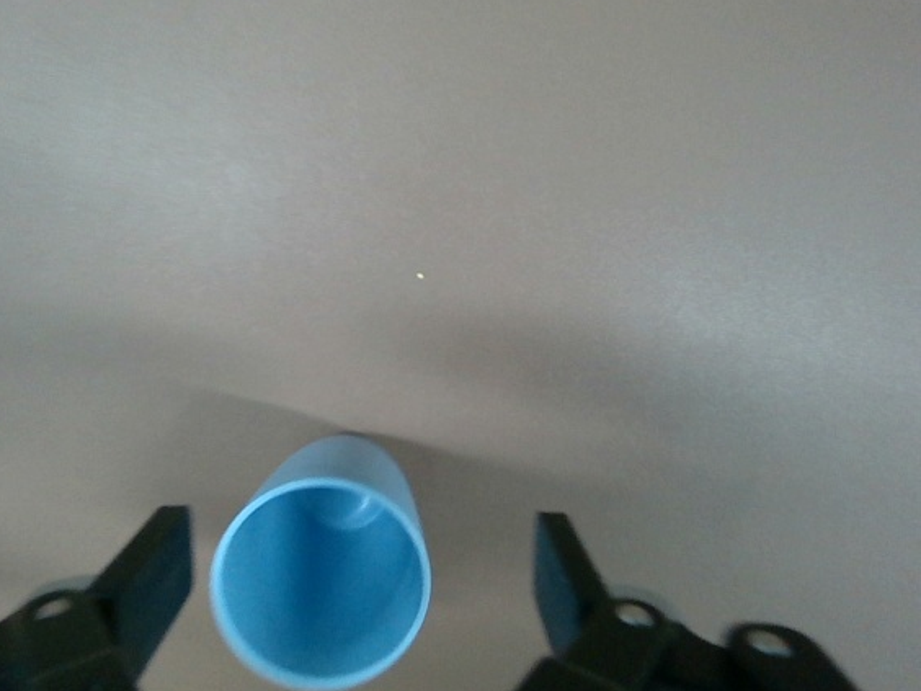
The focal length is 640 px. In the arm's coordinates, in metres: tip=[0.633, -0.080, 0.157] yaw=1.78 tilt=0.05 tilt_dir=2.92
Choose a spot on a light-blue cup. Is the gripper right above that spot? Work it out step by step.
Light-blue cup: at (320, 574)
Going straight down, the gripper lands at: (377, 421)
Error right in the image ≈ -0.028 m
Error up in the image ≈ -0.065 m
Image right, in the arm's axes = (cos(yaw), sin(yaw)) = (cos(1.78), sin(1.78)) = (-0.208, 0.978)
Image up, in the arm's axes = (-sin(yaw), cos(yaw)) = (-0.978, -0.208)
Move = error right × image right + error up × image up = -0.028 × (-0.208, 0.978) + (-0.065) × (-0.978, -0.208) = (0.069, -0.014) m
New position = tip + move = (0.633, -0.080) + (0.069, -0.014) = (0.702, -0.094) m
Length of the move = √(0.069² + (-0.014)²) = 0.070 m
Lined up (within 0.02 m)? 0.070 ≥ 0.02, so no
